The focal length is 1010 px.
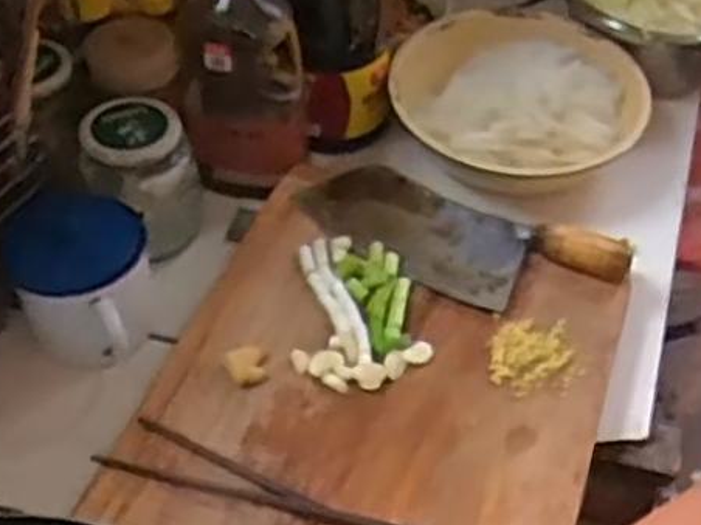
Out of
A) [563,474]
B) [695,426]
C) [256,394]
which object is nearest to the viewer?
[563,474]

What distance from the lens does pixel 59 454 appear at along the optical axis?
0.746 meters

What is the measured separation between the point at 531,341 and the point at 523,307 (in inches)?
1.39

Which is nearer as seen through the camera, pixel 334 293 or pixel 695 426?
pixel 334 293

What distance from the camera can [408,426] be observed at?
711mm

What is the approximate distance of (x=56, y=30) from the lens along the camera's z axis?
903 mm

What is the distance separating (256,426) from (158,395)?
0.232 ft

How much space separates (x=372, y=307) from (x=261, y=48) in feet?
0.797

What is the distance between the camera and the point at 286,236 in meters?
0.854

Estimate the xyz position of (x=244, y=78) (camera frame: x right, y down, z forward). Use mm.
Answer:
(-87, -154, 855)

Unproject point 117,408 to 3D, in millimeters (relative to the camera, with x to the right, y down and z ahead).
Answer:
(-166, 105, 768)

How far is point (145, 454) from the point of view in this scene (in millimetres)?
706

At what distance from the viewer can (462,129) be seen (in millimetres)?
930

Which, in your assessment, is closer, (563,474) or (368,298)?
(563,474)

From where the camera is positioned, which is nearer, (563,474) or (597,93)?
(563,474)

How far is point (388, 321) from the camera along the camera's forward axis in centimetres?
77.9

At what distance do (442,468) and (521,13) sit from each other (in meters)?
0.540

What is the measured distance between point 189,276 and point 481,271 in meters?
0.248

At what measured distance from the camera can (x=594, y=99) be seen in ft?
3.048

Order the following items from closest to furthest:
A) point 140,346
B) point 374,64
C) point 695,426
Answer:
1. point 140,346
2. point 374,64
3. point 695,426

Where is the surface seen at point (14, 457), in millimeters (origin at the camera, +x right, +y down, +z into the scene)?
(-230, 135, 747)

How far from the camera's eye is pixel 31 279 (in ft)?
2.489

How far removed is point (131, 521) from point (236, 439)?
85 mm
